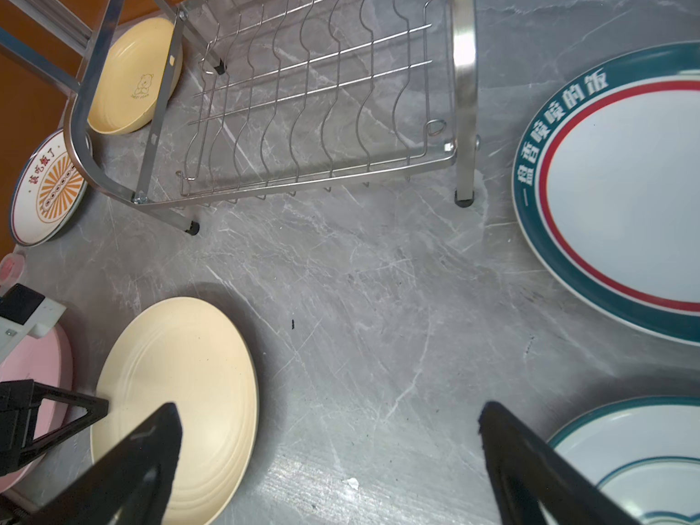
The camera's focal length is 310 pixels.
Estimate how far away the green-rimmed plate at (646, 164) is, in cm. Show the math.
True span ≈ 19.4 cm
Edge pixels: (645, 49), (645, 331)
Span in pixels = 331 − 49 = 282 px
Depth = focal length × true span / span in pixels = 310 × 19.4 / 282 = 21.3 cm
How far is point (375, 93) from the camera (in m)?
0.34
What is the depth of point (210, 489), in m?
0.28
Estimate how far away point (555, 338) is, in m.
0.22
